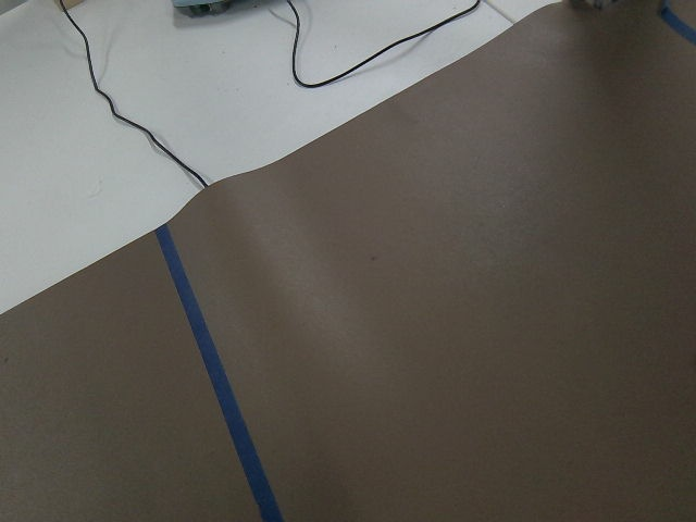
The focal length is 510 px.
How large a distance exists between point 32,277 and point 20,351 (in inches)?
7.87

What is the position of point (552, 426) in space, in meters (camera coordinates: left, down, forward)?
(-0.104, 0.083, 0.257)

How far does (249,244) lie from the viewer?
35.3 cm

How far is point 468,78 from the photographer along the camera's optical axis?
0.384m

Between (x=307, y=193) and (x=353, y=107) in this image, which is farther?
(x=353, y=107)

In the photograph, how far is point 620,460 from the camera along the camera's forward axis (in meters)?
0.243

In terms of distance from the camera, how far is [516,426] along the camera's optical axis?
0.260 metres

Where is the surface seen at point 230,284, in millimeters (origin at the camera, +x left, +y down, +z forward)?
(80, 14, 341)

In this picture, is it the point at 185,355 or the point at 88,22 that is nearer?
the point at 185,355

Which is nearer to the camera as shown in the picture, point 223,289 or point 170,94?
point 223,289

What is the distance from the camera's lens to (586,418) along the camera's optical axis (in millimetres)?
255

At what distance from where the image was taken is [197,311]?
0.335m

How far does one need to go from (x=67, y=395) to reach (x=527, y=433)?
0.282 m

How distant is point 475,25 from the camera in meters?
0.566

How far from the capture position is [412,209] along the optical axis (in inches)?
13.31

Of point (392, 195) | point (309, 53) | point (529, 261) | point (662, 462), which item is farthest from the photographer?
point (309, 53)

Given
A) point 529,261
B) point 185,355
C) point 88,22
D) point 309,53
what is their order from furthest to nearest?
point 88,22 → point 309,53 → point 185,355 → point 529,261

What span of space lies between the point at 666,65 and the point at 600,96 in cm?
5.1

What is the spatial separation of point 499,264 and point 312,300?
0.117 meters

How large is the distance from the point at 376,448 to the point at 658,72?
31.5 centimetres

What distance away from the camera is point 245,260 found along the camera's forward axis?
0.347 metres

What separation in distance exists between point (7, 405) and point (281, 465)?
0.199 metres

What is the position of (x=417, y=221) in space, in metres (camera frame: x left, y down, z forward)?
(-0.045, -0.028, 0.333)
